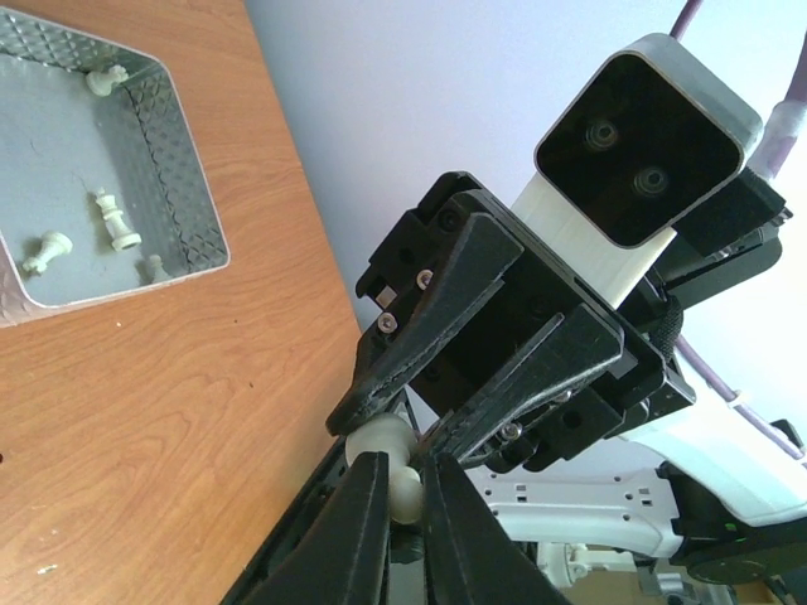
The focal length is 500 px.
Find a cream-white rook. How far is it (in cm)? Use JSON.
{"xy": [124, 238], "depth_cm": 35.3}
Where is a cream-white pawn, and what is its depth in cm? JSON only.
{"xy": [57, 245], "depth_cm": 30.5}
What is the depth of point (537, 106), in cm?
63.0
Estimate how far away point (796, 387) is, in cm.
64.1
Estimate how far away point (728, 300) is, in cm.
63.0
